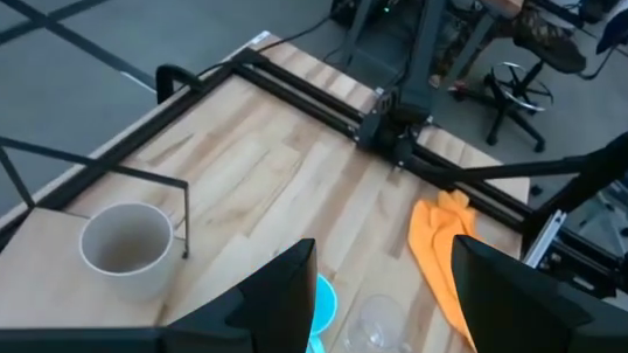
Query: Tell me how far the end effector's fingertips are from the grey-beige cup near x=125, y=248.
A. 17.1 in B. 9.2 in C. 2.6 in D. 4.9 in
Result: A
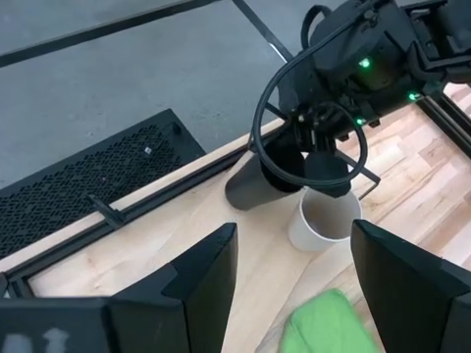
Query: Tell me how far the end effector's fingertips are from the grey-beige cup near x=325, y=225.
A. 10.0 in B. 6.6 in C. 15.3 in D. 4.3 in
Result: C
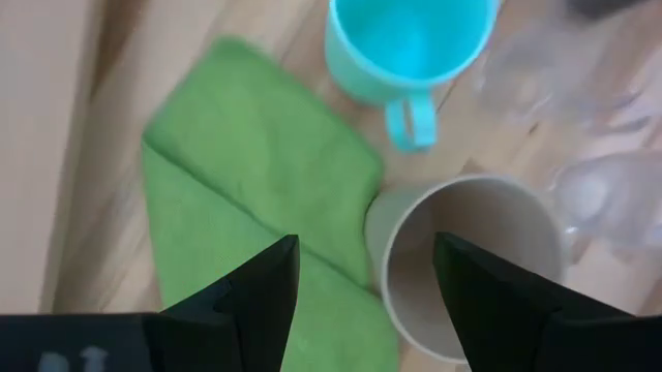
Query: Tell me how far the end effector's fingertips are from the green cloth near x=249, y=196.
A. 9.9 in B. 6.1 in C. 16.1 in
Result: B
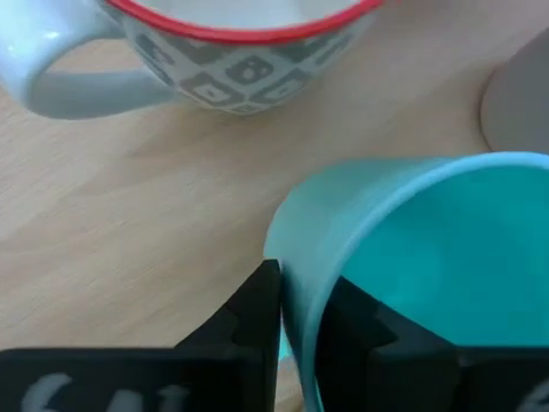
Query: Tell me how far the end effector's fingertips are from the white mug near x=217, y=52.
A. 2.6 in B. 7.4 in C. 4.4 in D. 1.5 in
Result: A
